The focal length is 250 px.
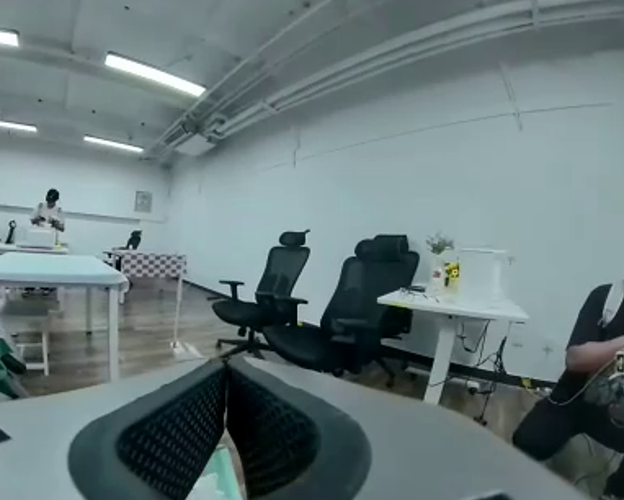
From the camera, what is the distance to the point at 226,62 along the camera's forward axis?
2.860 meters

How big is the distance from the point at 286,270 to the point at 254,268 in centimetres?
161.7

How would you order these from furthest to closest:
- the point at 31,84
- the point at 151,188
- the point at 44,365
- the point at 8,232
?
1. the point at 151,188
2. the point at 8,232
3. the point at 31,84
4. the point at 44,365

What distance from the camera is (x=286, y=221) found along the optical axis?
3.302 m

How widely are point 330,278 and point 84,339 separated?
2.635m

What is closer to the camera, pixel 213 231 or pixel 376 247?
pixel 376 247

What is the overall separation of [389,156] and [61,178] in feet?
20.065

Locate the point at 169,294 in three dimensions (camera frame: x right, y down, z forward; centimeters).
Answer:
(-240.3, 82.0, 371.4)

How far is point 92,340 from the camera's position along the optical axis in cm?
154.2

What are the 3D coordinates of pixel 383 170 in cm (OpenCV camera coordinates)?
(75.7, -79.9, 257.4)

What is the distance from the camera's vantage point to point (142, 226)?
16.226 ft

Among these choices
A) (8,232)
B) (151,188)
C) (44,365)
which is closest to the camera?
(44,365)

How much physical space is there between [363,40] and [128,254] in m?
4.090

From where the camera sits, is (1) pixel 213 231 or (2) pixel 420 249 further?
(1) pixel 213 231

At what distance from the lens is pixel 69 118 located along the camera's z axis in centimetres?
275.8

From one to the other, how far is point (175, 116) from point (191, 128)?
0.692 meters

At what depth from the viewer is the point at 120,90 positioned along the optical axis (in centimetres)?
272.4

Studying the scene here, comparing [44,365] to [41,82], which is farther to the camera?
[41,82]

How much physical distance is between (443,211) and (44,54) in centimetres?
518.5

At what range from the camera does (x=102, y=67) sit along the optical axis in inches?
81.93

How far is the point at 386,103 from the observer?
251.8cm

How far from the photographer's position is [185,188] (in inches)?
195.99

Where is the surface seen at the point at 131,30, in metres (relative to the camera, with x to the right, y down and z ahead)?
(-2.007, -2.821, 1.843)
